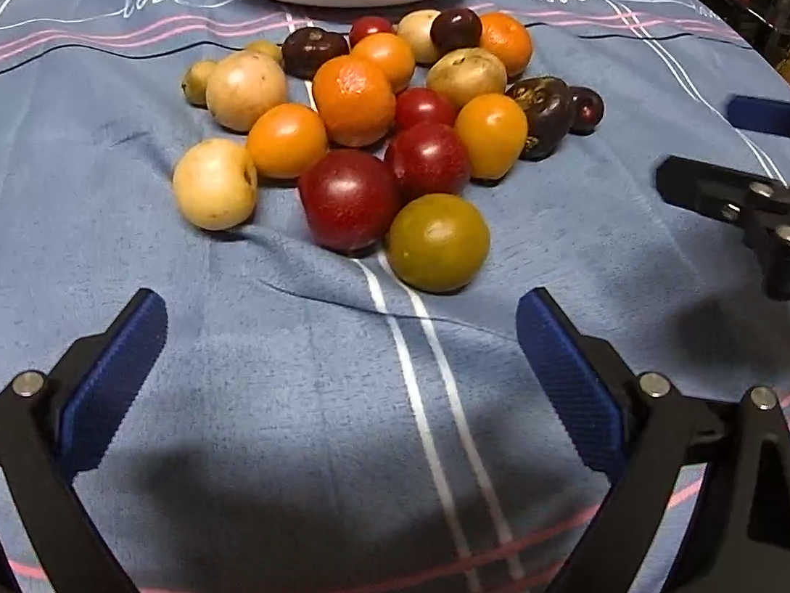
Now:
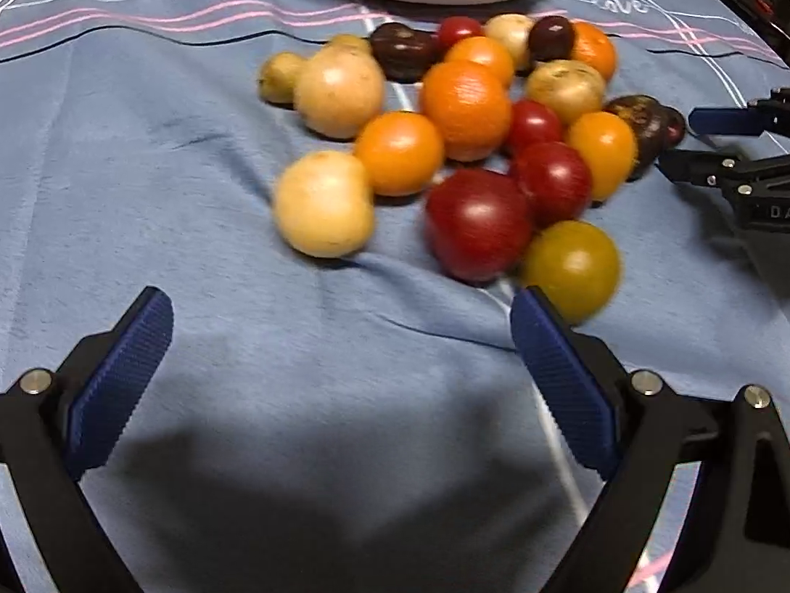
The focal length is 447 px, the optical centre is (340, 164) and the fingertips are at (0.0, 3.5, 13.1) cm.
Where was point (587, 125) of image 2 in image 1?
[475, 107]
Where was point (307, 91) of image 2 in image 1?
[214, 92]
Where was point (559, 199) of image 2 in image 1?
[429, 175]
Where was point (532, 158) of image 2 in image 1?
[404, 139]
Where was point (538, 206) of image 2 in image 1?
[408, 182]
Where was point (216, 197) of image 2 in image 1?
[139, 184]
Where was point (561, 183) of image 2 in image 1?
[430, 160]
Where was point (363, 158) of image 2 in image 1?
[249, 145]
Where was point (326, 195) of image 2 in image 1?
[208, 176]
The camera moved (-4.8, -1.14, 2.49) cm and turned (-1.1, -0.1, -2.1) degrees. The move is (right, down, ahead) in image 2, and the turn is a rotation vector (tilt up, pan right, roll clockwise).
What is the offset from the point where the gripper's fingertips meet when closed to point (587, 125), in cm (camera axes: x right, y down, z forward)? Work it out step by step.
Match in image 1: (475, 107)
Lens distortion: too large to triangulate
Depth ≈ 18.3 cm
Right of the camera ≈ 11.4 cm
Down from the camera ≈ -1.8 cm
Offset = (right, down, depth) − fingertips = (11.4, -1.8, 18.3) − (0.0, 3.5, 13.1) = (11.4, -5.3, 5.2) cm
Between the fingers? no
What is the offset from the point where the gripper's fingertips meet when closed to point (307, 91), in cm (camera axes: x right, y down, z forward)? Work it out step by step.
Match in image 1: (214, 92)
Lens distortion: small
With the camera's turn undone = (214, 92) rotated by (1.1, 0.1, 2.1) degrees = (217, 79)
Shift in x = 217 − 307 = -90 px
Pixels from centre = 217 − 340 = -123 px
Depth = (focal length × move right − pixels from centre × move ahead) ÷ shift = (447 × (-4.8) − (-123) × 2.49) ÷ (-90) = (-2145.6 − (-306.27)) ÷ (-90) = -1839.33 ÷ (-90) = 20.4 cm
Right of the camera = (x − centre x) × depth ÷ focal length = (307 − 340) × 20.4 ÷ 447 = -1.5 cm
Down from the camera = (y − centre y) × depth ÷ focal length = (91 − 164) × 20.4 ÷ 447 = -3.3 cm
Offset = (right, down, depth) − fingertips = (-1.5, -3.3, 20.4) − (0.0, 3.5, 13.1) = (-1.5, -6.8, 7.3) cm
Between the fingers? no
